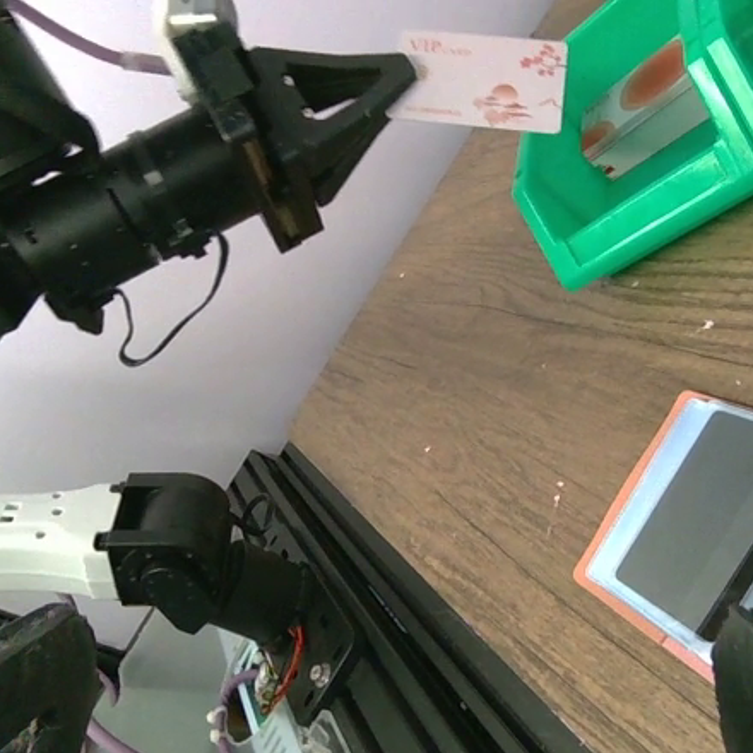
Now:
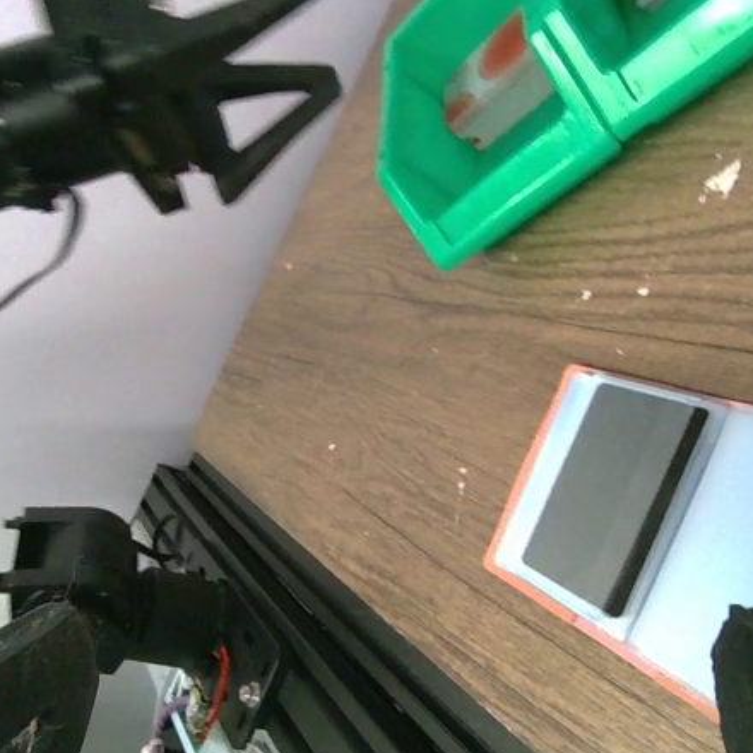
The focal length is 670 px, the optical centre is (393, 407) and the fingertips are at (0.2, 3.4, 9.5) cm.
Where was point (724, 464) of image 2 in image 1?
out of view
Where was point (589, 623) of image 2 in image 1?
[679, 645]
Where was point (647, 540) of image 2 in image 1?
[752, 568]
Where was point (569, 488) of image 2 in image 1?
[671, 511]
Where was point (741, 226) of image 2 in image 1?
out of view
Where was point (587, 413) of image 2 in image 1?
[698, 439]
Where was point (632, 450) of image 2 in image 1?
[743, 480]
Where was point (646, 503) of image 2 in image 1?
out of view
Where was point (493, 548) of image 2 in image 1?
[585, 562]
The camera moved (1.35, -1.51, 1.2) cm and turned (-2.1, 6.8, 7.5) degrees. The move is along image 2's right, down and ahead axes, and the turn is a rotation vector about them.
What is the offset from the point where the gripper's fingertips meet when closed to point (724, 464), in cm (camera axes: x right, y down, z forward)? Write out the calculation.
In image 1: out of view, so can't triangulate
Estimated depth ≈ 23.7 cm
Right of the camera = (x − centre x) × depth ÷ focal length = (724 − 393) × 23.7 ÷ 670 = 11.7 cm
Down from the camera = (y − centre y) × depth ÷ focal length = (464 − 407) × 23.7 ÷ 670 = 2.0 cm
From the fingertips = (right, down, depth) − fingertips = (11.7, 2.0, 23.7) − (0.2, 3.4, 9.5) = (11.5, -1.4, 14.2) cm
Between the fingers? no
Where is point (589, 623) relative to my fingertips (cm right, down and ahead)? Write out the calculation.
In image 1: (679, 645)
Lens distortion: small
Without the rotation = (679, 645) rotated by (2.1, -6.8, -7.5) degrees = (612, 576)
Shift in y = 576 − 623 = -47 px
Pixels from centre = 576 − 407 = 169 px
Depth = (focal length × move down − pixels from centre × move ahead) ÷ shift = (670 × (-1.51) − 169 × 1.2) ÷ (-47) = (-1011.7 − 202.8) ÷ (-47) = -1214.5 ÷ (-47) = 25.8 cm
Right of the camera = (x − centre x) × depth ÷ focal length = (589 − 393) × 25.8 ÷ 670 = 7.5 cm
Down from the camera = (y − centre y) × depth ÷ focal length = (623 − 407) × 25.8 ÷ 670 = 8.3 cm
From the fingertips = (right, down, depth) − fingertips = (7.5, 8.3, 25.8) − (0.2, 3.4, 9.5) = (7.3, 4.9, 16.3) cm
Between the fingers? no
